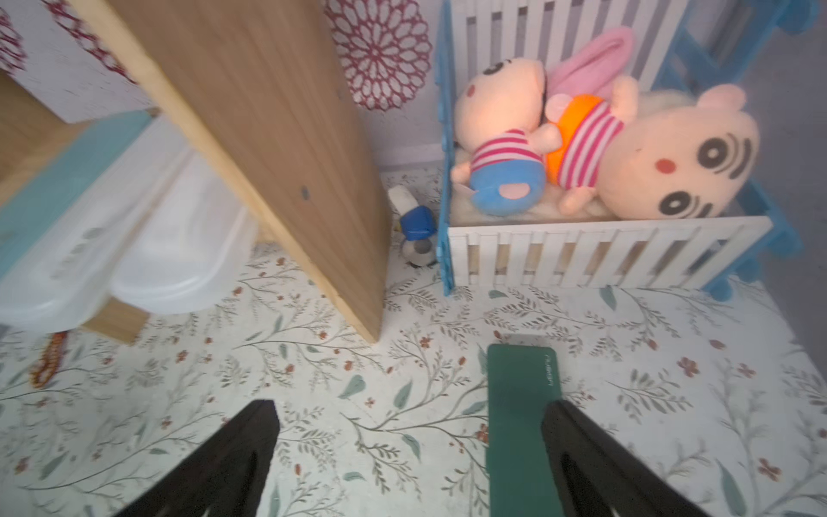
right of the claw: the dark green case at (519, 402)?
yes

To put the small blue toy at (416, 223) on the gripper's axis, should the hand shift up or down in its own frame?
down

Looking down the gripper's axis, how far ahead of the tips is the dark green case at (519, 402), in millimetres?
about 127 millimetres

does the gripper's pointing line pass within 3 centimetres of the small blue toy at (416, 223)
no

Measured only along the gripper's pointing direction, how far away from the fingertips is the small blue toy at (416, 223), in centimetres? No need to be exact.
about 28 centimetres

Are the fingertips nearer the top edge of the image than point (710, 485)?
yes

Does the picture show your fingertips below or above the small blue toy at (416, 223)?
below

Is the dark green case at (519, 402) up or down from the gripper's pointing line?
down

